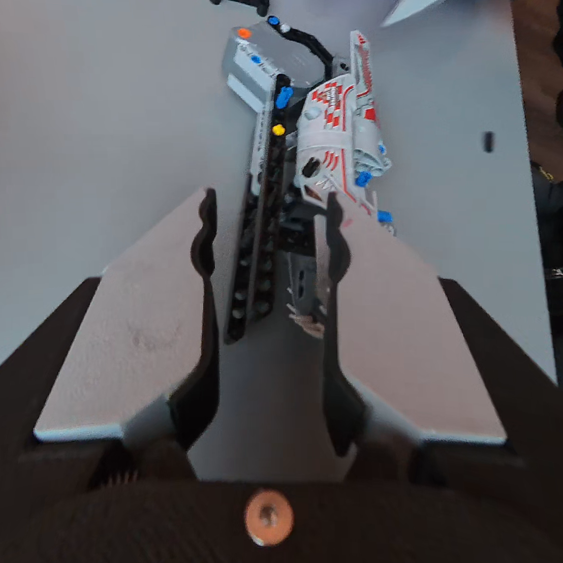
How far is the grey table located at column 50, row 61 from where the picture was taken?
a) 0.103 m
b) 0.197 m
b)
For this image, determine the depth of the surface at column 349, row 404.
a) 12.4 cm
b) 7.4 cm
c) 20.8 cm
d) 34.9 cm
b)
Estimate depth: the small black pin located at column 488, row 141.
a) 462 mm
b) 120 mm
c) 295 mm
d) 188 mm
c)
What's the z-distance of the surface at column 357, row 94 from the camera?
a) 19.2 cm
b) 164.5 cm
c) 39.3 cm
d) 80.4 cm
a)
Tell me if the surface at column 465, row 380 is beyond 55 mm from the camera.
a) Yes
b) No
a)
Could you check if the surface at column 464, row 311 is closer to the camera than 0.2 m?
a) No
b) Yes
b)
